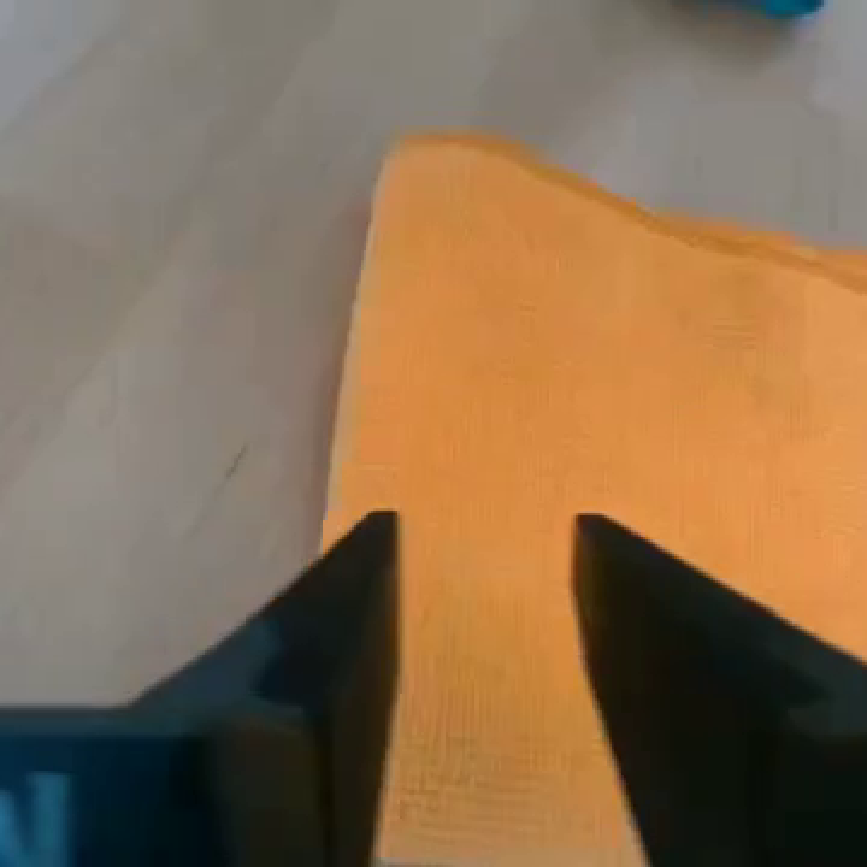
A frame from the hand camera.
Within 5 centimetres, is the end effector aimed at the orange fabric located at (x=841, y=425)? No.
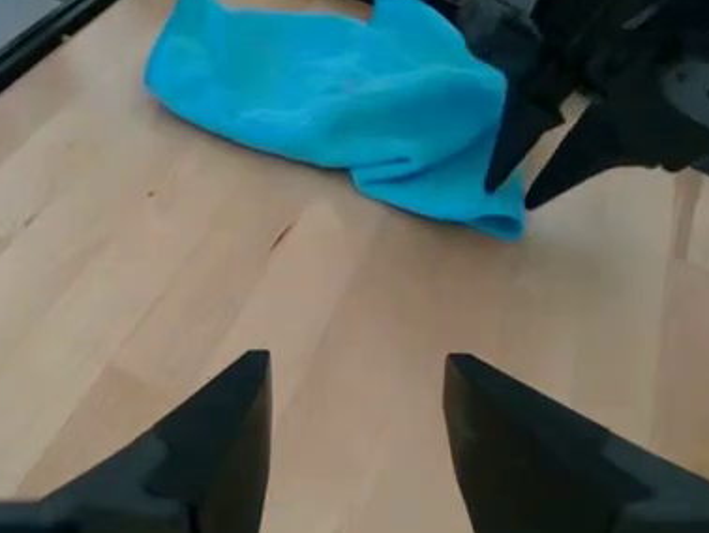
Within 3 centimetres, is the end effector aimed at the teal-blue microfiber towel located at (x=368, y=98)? No.
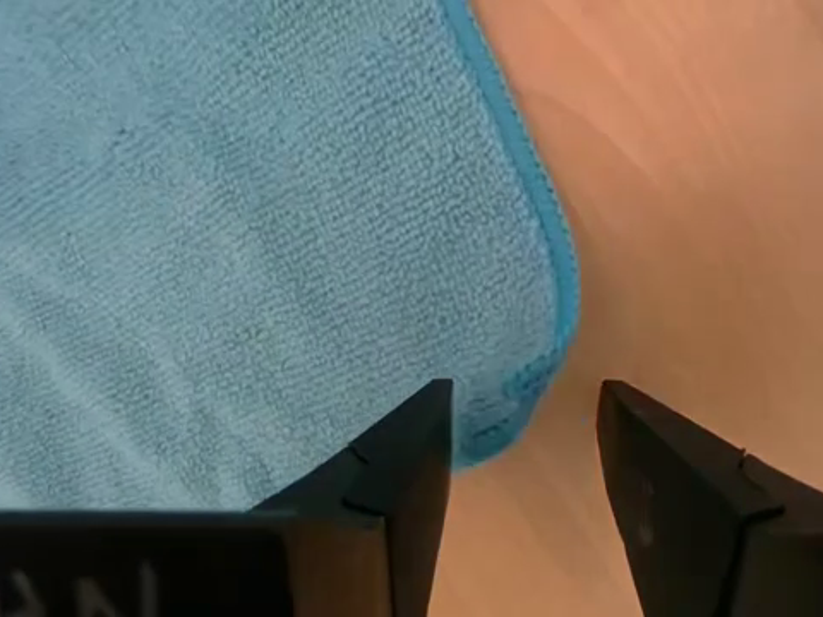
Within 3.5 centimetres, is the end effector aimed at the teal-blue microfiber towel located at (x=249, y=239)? No.
